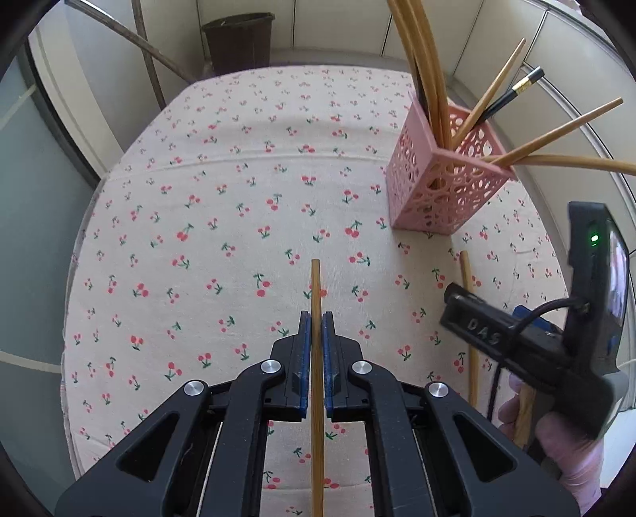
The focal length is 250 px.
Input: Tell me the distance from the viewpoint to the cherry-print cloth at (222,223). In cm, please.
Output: Approximately 20.3 centimeters.
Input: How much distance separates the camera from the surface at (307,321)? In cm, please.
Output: Approximately 11.1 centimeters.
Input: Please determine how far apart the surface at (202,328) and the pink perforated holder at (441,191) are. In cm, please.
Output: Approximately 20.4 centimeters.
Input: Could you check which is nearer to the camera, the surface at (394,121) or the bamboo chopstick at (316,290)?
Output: The bamboo chopstick at (316,290).
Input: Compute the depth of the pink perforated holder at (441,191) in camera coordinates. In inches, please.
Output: Approximately 6.2 inches.
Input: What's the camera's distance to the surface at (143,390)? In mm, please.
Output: Approximately 139 millimeters.
